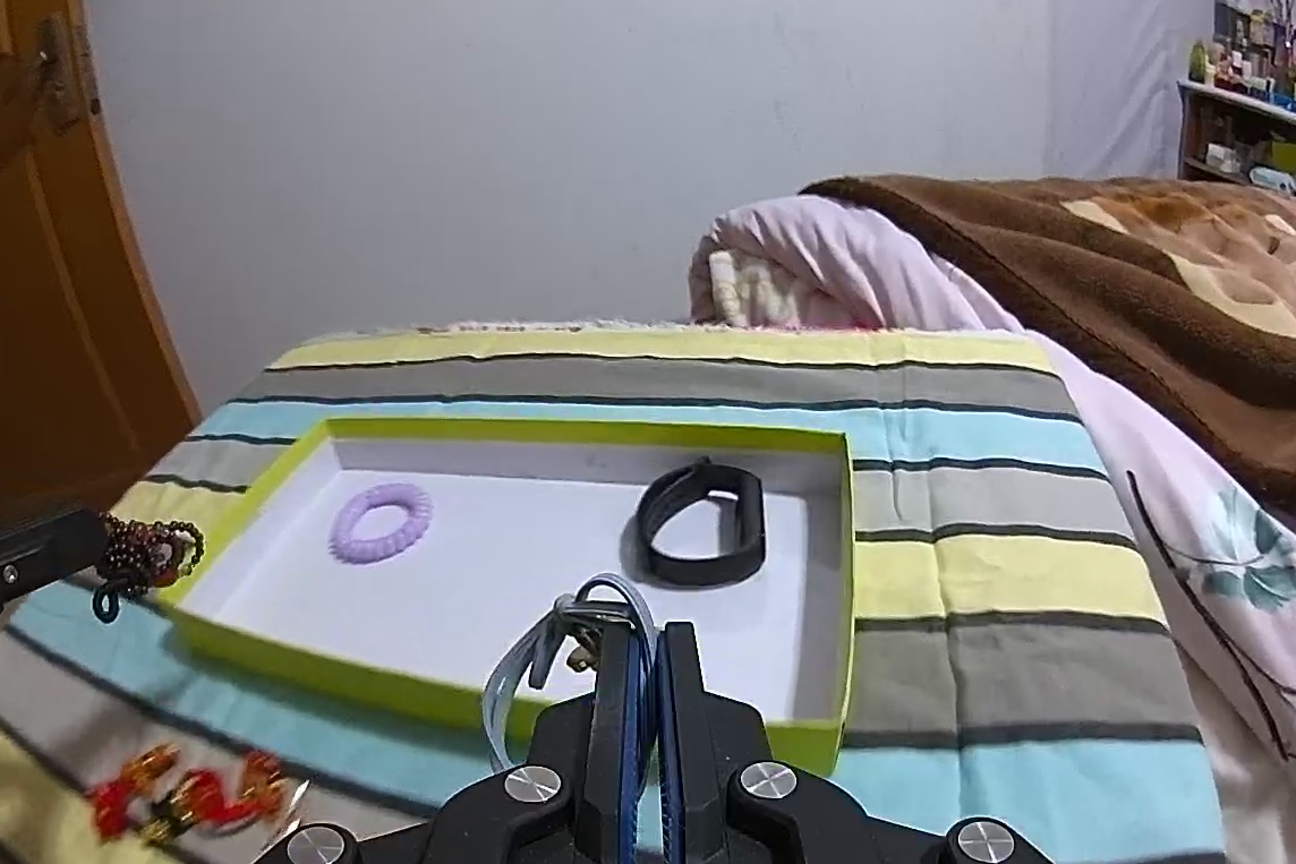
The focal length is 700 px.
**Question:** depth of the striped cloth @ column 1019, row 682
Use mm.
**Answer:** 210 millimeters

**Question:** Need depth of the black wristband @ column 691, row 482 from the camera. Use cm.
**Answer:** 30.8 centimeters

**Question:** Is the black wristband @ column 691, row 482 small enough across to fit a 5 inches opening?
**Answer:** yes

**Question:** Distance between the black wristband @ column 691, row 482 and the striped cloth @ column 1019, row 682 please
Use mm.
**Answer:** 162 millimeters

